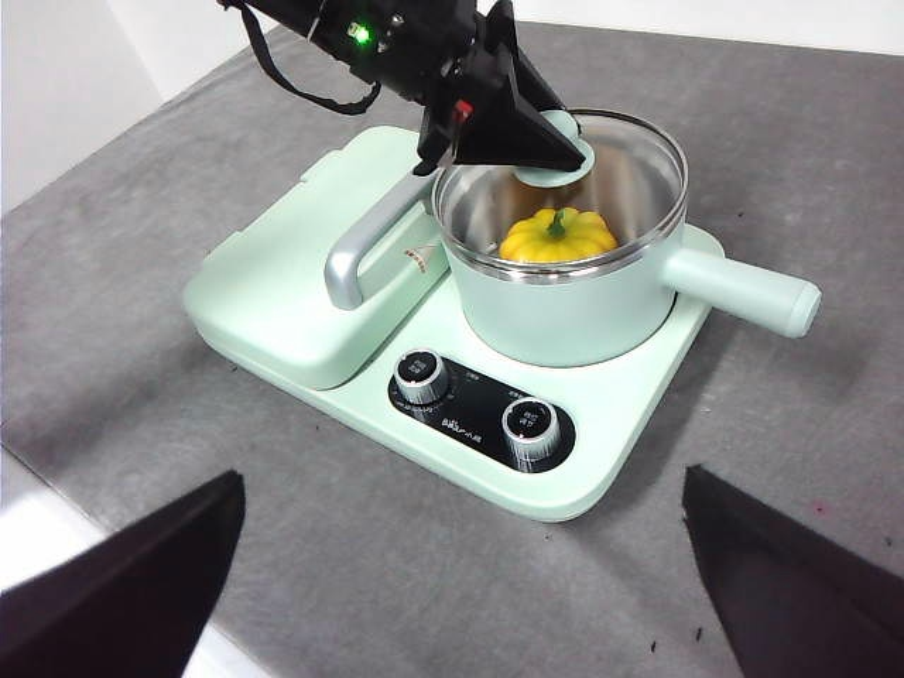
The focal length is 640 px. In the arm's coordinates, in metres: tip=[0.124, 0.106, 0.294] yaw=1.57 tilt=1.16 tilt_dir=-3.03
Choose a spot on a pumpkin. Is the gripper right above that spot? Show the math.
Pumpkin: at (558, 235)
Where the gripper would land: below the picture
Gap right in the picture ≈ 0.024 m
Gap up in the picture ≈ 0.280 m
Picture right, in the arm's axes = (cos(yaw), sin(yaw)) = (cos(1.57), sin(1.57)) = (0.001, 1.000)
Picture up, in the arm's axes = (-sin(yaw), cos(yaw)) = (-1.000, 0.001)
Move = gap right × picture right + gap up × picture up = 0.024 × (0.001, 1.000) + 0.280 × (-1.000, 0.001) = (-0.280, 0.024) m
Goal = tip + move = (0.124, 0.106) + (-0.280, 0.024) = (-0.156, 0.130) m
Length of the move = √((-0.280)² + 0.024²) = 0.281 m
Lined up (within 0.02 m)? 0.281 ≥ 0.02, so no
